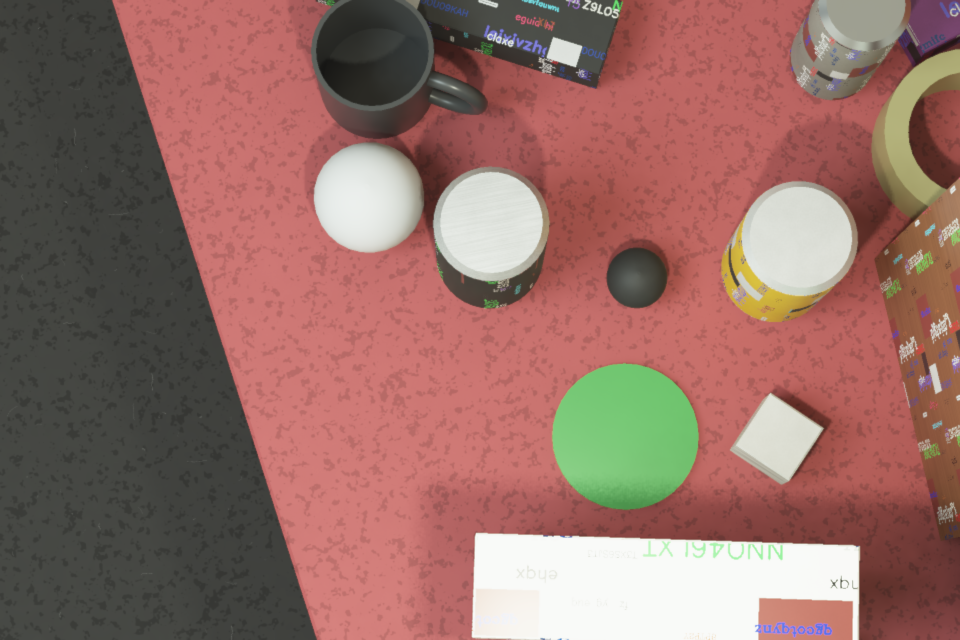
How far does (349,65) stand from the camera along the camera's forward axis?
1494 millimetres

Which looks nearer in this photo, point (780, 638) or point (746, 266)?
point (780, 638)

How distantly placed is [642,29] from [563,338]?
0.201 m

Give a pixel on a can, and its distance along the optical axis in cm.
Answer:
[490, 236], 136.1 cm

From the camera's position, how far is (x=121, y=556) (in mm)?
2141

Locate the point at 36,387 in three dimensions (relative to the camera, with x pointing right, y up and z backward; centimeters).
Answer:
(-39.9, -6.1, -216.1)

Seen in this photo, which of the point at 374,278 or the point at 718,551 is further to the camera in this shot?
the point at 374,278

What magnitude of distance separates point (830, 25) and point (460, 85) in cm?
22.1

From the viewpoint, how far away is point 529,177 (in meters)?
1.489

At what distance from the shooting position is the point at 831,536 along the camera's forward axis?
4.792 ft

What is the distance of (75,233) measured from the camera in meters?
2.179

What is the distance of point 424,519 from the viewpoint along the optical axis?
1.461 m

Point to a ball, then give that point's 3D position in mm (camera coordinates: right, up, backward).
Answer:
(369, 197), at (-65, 72, -1420)

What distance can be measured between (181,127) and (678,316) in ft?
1.082

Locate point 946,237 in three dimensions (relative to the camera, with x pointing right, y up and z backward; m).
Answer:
(0.249, 0.044, -1.279)

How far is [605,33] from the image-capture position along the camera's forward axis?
1.460 metres

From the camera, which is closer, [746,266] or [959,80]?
[746,266]

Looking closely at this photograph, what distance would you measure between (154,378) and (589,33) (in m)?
0.821

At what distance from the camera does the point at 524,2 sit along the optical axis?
4.798ft
